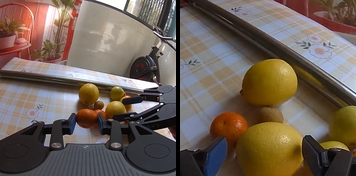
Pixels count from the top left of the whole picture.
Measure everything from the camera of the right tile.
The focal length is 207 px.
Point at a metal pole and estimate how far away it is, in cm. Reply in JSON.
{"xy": [273, 41], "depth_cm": 29.7}
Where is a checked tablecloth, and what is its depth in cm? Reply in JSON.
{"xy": [191, 47], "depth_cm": 32.6}
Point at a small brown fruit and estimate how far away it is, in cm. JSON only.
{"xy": [270, 115], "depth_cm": 21.4}
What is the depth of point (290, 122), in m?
0.235
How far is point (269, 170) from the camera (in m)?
0.152
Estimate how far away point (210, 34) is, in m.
0.355
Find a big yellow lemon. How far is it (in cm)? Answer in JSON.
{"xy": [269, 152], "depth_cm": 15.4}
